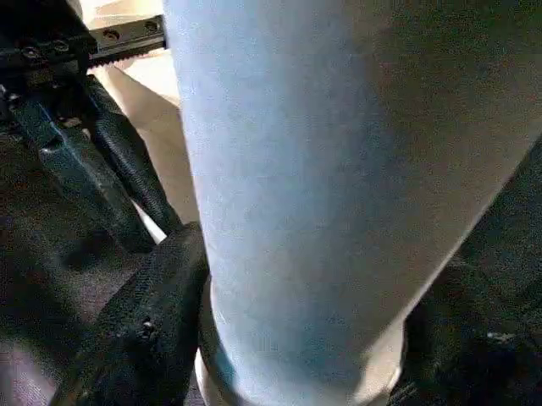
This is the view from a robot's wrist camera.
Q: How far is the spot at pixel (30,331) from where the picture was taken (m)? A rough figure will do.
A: Depth: 0.18 m.
